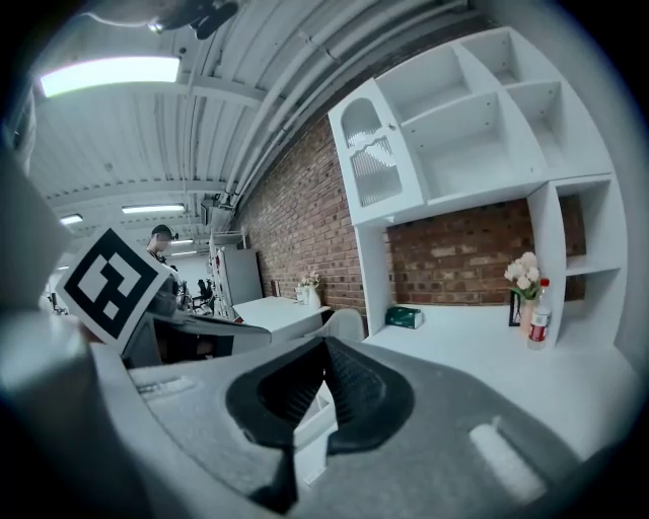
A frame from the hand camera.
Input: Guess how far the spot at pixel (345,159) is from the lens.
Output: Measured from the camera, the spot at pixel (345,159) is 0.62 metres away.
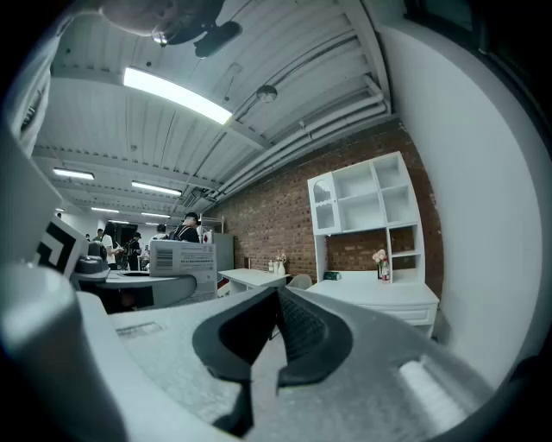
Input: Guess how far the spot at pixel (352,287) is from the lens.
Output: Measured from the camera, the spot at pixel (352,287) is 1.03 metres away.
